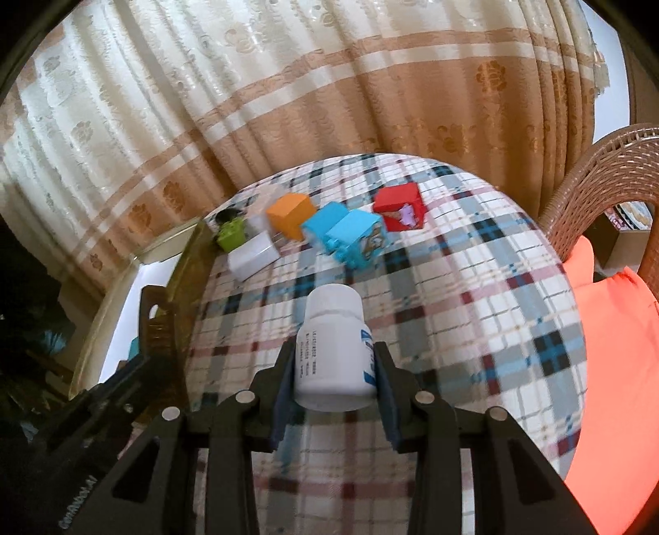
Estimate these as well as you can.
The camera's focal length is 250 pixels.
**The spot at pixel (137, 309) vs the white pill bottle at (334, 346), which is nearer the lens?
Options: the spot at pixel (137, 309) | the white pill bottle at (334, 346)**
the white pill bottle at (334, 346)

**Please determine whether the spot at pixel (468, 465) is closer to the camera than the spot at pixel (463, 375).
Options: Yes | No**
Yes

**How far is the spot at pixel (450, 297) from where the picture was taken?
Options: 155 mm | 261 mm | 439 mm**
155 mm

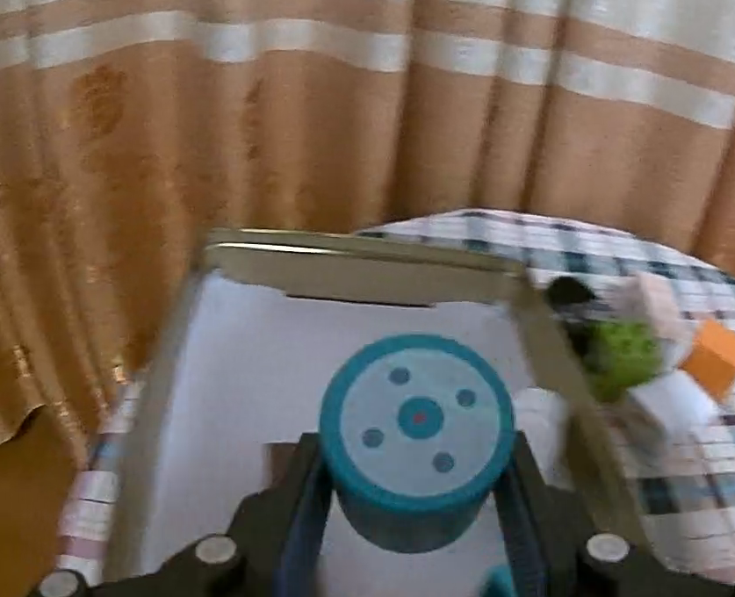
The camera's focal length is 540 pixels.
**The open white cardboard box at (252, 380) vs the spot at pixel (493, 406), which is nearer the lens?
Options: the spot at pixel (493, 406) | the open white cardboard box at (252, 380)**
the spot at pixel (493, 406)

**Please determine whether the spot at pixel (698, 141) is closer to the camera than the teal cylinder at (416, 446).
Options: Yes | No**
No

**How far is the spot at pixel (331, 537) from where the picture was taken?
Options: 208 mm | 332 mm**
208 mm

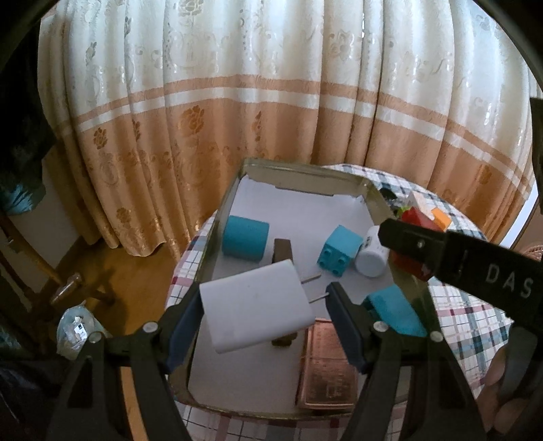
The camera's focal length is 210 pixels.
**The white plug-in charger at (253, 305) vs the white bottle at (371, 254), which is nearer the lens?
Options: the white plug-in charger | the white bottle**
the white plug-in charger

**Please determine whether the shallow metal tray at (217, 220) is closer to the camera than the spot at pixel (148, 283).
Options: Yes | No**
Yes

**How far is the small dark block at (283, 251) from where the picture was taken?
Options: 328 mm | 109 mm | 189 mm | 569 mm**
189 mm

